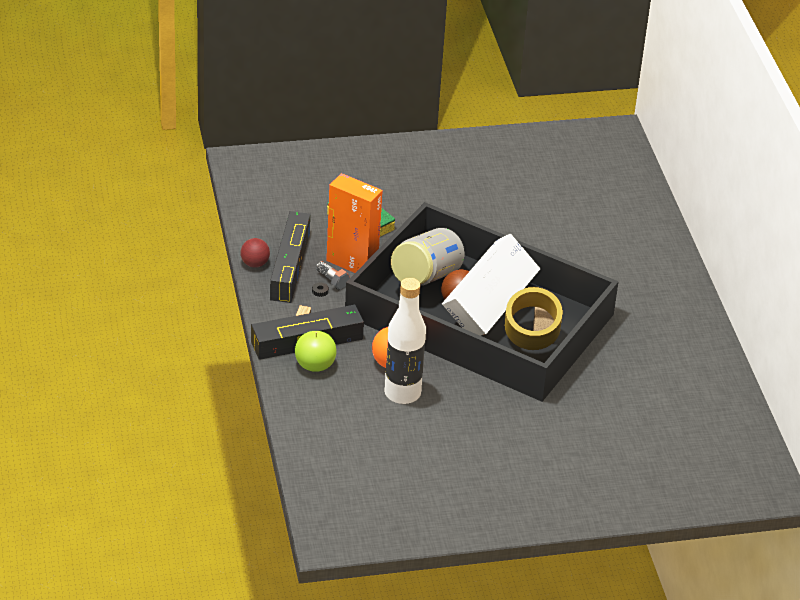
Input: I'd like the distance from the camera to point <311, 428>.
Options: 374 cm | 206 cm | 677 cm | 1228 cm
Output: 374 cm
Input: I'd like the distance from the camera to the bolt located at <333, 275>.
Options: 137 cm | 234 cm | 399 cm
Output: 399 cm
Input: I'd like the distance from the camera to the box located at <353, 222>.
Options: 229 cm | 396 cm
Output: 396 cm
